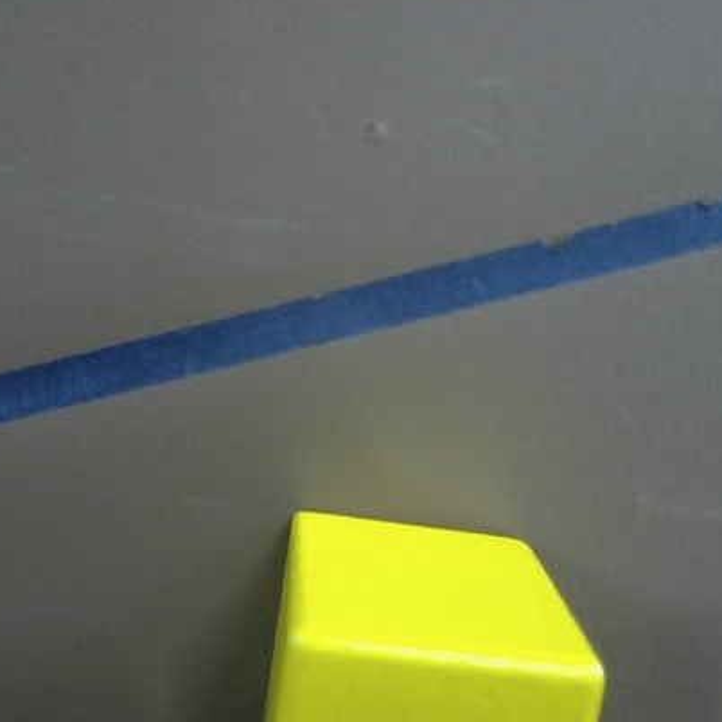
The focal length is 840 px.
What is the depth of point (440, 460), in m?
0.172
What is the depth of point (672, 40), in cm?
15.9
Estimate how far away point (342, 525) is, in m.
0.167
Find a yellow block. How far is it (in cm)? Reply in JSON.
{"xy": [410, 624], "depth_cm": 13.3}
